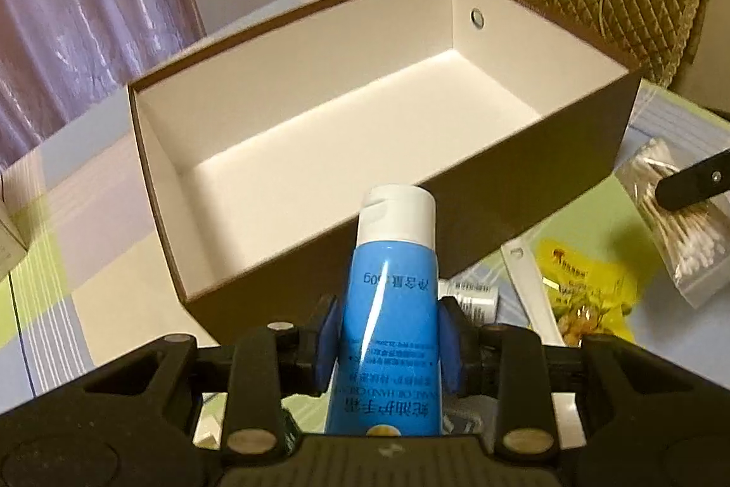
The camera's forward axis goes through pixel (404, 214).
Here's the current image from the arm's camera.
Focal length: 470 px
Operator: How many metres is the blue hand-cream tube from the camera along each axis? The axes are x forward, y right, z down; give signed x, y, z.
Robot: [0.119, -0.001, 0.052]
